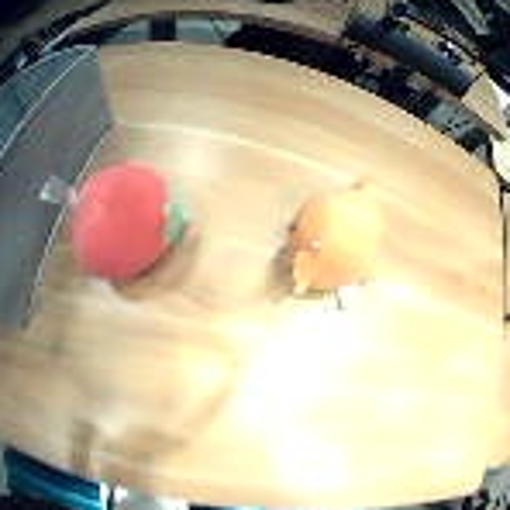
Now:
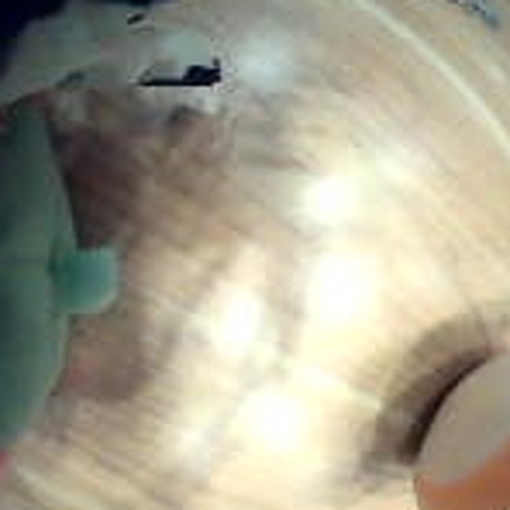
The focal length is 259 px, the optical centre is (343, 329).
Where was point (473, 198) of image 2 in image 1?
[286, 184]
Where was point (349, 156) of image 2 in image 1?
[239, 188]
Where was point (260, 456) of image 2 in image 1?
[234, 275]
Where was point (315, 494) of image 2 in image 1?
[259, 293]
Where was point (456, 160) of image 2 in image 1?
[275, 176]
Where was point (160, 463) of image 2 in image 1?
[199, 283]
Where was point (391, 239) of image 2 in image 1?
[258, 204]
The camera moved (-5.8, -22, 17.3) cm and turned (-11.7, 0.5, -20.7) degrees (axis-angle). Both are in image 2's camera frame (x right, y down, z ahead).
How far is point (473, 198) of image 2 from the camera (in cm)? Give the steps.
Same point in image 1: (286, 184)
Lens distortion: too large to triangulate
Depth by eye: about 11.0 cm
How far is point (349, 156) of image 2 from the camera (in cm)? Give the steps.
Same point in image 1: (239, 188)
Lens distortion: too large to triangulate
Depth by eye: about 8.5 cm
